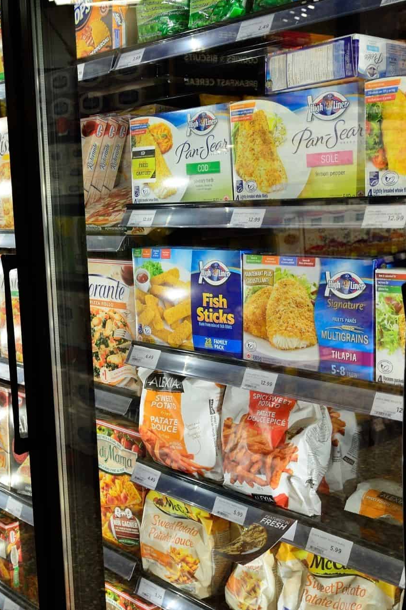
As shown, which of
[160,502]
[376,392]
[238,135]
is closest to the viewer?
[376,392]

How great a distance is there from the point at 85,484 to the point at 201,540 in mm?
309

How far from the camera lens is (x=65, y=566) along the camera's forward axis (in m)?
1.57

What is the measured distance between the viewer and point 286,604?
4.71 feet

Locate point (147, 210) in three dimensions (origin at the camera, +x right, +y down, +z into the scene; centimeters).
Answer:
(-12, -21, 153)

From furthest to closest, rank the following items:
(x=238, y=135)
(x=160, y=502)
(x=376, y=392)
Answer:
1. (x=160, y=502)
2. (x=238, y=135)
3. (x=376, y=392)

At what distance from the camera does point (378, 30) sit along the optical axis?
118cm

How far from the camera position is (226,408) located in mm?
1563

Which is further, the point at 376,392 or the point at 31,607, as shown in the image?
the point at 31,607

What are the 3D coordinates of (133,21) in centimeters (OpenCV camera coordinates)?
(-17, -68, 161)

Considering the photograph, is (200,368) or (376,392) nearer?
(376,392)

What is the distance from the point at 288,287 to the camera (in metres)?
1.35

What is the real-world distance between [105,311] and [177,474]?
0.45 m

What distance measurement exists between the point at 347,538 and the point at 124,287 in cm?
80

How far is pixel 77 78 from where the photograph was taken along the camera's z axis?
1.48 m

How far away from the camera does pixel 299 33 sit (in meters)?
1.32

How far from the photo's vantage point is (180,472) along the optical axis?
1.62 meters

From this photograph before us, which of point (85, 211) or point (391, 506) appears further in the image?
point (85, 211)

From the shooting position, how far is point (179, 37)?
1.36 m

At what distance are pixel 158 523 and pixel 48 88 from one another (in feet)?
3.49

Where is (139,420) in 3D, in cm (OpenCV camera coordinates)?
(-17, 30, 176)

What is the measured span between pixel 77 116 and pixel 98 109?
327 mm

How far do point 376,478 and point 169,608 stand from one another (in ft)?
1.91
